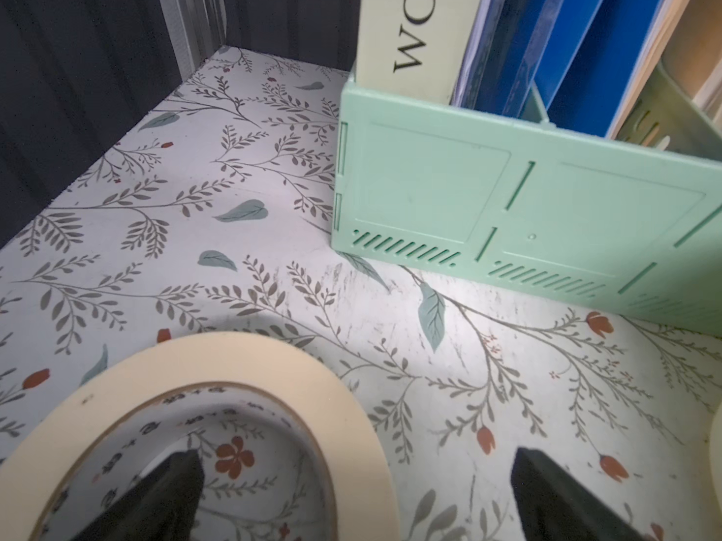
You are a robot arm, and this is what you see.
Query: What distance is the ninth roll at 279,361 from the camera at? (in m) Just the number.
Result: 0.119
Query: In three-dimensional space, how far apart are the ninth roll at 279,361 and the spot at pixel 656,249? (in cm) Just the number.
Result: 17.8
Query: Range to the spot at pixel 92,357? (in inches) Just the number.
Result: 5.7
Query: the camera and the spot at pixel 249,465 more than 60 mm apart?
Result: yes
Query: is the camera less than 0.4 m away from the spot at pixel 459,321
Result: yes
